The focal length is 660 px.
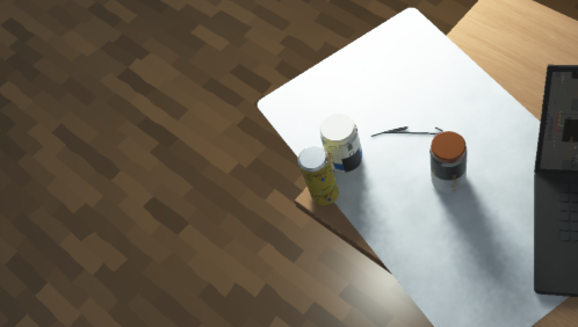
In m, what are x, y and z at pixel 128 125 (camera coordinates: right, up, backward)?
(-0.622, 0.146, -2.658)

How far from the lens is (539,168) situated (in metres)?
1.15

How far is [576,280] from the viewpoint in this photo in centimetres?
104.1

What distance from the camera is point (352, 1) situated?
9.074ft

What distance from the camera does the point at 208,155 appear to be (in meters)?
2.50

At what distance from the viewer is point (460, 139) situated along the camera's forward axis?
110.5 centimetres

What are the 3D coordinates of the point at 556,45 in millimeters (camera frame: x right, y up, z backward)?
(550, 244, -1312)

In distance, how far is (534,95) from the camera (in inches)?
49.61

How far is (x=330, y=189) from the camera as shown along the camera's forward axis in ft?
3.89

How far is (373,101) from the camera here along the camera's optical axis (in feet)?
4.38

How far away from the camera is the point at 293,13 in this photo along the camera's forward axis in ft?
9.18
